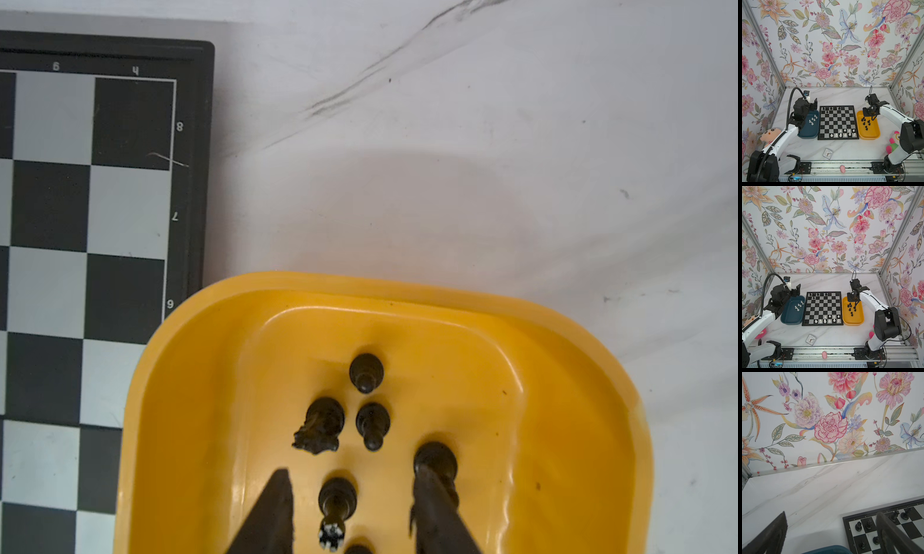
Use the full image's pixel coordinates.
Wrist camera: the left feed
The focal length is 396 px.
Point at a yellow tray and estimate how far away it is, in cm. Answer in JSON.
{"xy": [576, 421], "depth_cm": 14.4}
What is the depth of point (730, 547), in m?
0.18
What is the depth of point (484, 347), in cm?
17.9
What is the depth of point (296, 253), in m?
0.19
